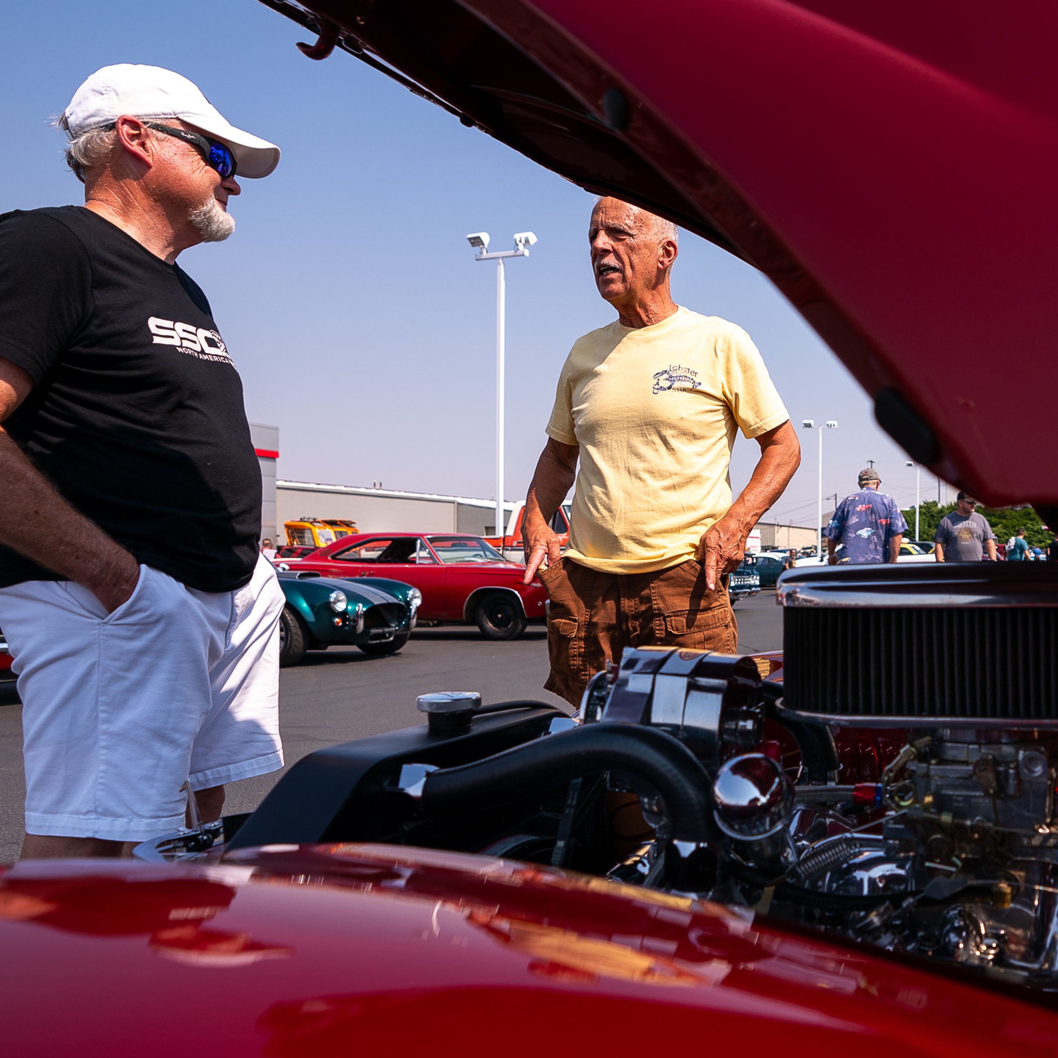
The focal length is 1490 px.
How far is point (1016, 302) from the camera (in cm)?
112.8
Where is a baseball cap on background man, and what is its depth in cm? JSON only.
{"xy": [163, 107], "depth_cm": 204.7}
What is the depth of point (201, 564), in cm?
202.6
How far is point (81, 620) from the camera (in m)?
1.908
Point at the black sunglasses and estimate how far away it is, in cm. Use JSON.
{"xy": [201, 146], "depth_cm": 209.6}
